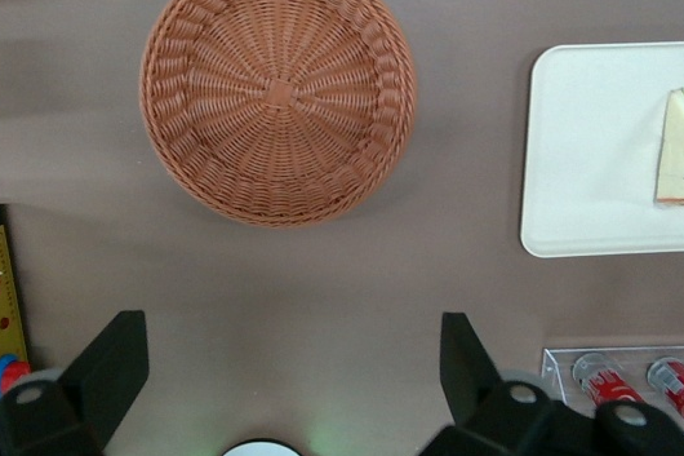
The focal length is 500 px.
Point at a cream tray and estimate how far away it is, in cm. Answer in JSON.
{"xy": [590, 154], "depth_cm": 61.3}
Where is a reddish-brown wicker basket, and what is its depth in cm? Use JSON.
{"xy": [278, 89], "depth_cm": 56.9}
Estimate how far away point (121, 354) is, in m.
0.131
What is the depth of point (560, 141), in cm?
60.8
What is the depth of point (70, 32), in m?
0.563
